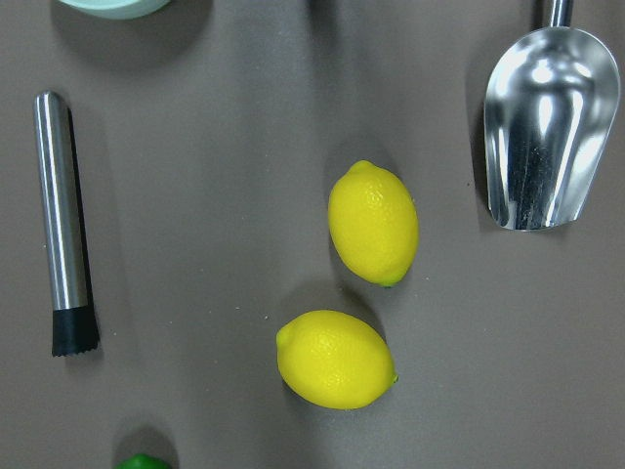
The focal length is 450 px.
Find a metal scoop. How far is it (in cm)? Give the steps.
Position in the image: (554, 85)
Opposite edges: (508, 227), (575, 28)
Size in pixels = √((575 − 508)² + (227 − 28)²) = 210 px
Real size ≈ 15.0 cm
Depth = focal length × real size ÷ size in pixels = 450 × 15.0 ÷ 210 = 32.1 cm
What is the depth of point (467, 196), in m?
0.367
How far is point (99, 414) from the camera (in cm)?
36.7
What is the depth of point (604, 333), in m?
0.364
